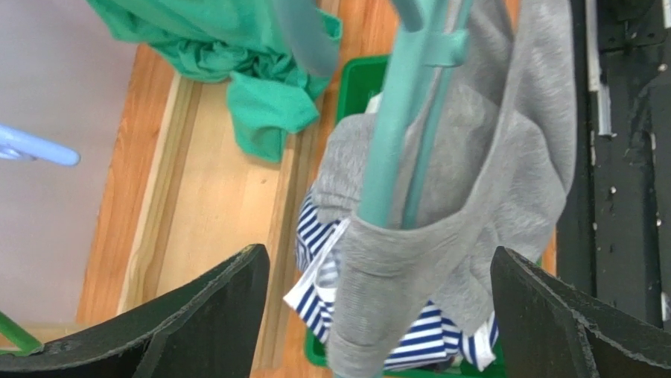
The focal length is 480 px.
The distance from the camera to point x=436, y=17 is 15 cm.
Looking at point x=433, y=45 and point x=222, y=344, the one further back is point x=433, y=45.
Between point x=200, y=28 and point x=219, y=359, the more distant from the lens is point x=200, y=28.
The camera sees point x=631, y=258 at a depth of 47 cm.
